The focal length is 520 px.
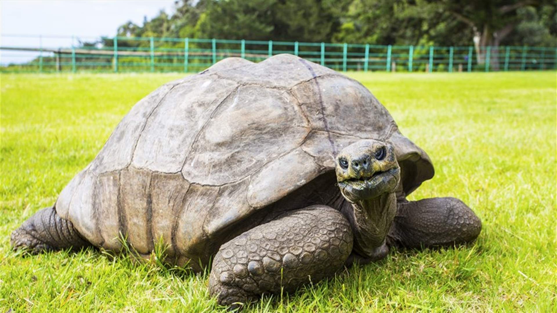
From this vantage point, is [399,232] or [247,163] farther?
[399,232]

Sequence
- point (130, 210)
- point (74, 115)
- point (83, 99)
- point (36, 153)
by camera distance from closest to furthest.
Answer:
point (130, 210) < point (36, 153) < point (74, 115) < point (83, 99)

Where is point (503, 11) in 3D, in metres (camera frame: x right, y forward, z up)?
(14.92, 34.47, 9.60)

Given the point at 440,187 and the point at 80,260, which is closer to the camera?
the point at 80,260

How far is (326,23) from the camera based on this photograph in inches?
1534

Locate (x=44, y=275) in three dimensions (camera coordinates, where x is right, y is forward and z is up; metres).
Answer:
(-0.99, 2.20, -0.50)

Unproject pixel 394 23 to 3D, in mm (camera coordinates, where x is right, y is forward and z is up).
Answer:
(8778, 39312, 10028)

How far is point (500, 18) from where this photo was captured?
34.2 meters

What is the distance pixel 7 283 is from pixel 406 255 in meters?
1.71

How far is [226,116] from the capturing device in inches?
84.6

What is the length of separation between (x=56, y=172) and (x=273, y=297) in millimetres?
2602

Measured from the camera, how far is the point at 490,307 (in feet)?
6.26

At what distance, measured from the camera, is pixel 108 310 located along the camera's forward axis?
192cm

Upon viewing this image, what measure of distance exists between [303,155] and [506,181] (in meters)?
2.43

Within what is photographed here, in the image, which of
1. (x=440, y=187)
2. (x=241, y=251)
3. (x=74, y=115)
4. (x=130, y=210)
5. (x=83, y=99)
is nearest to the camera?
(x=241, y=251)

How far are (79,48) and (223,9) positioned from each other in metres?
14.3

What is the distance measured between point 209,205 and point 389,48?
30.1m

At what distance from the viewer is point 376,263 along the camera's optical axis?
2273mm

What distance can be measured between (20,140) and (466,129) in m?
5.11

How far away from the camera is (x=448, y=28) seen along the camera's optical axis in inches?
1513

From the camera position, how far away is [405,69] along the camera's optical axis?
109 feet

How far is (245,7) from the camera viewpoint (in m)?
35.2

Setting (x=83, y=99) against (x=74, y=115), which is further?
(x=83, y=99)
